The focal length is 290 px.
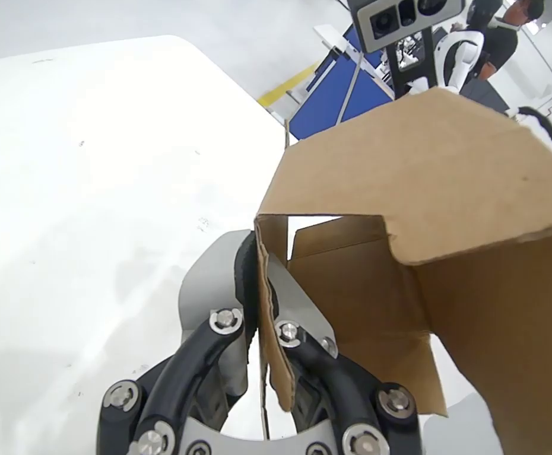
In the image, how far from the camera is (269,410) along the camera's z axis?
272 mm

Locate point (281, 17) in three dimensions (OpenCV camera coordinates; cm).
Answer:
(8.0, -313.0, 446.0)

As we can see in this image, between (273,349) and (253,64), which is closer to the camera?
(273,349)

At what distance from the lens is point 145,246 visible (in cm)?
29.4

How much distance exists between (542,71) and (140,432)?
773.6 cm

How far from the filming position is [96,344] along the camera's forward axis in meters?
0.213

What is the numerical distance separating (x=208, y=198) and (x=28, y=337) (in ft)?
0.855

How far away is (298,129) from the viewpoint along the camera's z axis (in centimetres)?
122.7

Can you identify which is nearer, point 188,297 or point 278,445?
point 278,445

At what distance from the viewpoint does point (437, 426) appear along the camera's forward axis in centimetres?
40.8

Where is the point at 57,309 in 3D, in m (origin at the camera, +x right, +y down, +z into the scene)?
(-0.178, 0.065, 0.209)

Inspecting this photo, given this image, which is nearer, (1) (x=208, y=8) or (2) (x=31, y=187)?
(2) (x=31, y=187)

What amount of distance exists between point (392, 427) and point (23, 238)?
29.7cm

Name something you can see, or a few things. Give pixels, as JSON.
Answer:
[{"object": "carton", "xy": [438, 198]}]

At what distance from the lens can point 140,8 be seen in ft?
7.107

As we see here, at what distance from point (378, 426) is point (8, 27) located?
2067 millimetres

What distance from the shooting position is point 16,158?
0.853 feet

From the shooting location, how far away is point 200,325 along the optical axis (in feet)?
0.272
